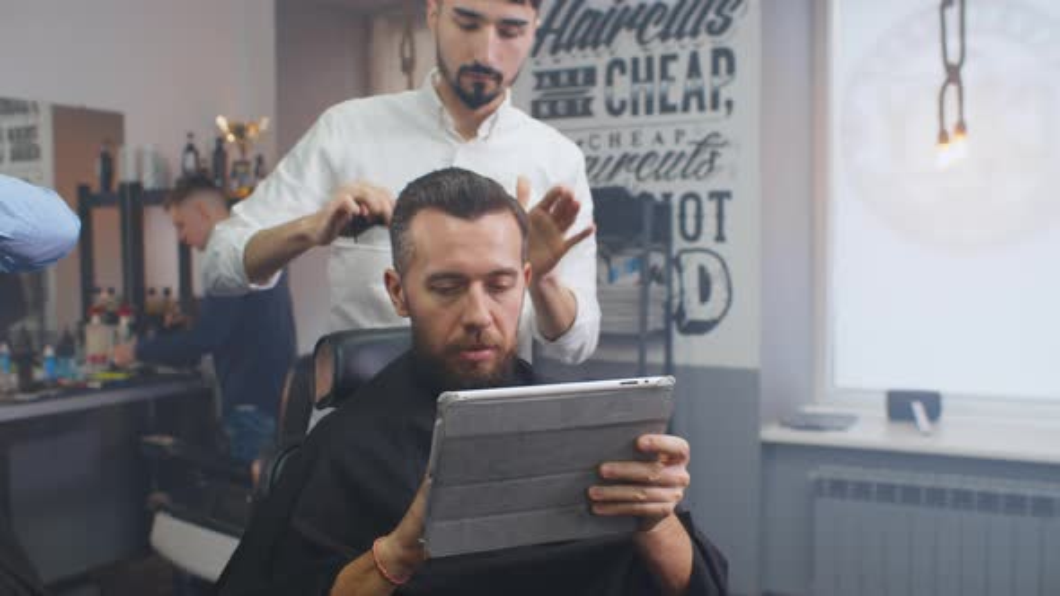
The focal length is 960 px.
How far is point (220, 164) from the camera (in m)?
4.75
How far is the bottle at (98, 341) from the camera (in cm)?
407.4
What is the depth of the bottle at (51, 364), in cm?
377.7
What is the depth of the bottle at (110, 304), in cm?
419.9
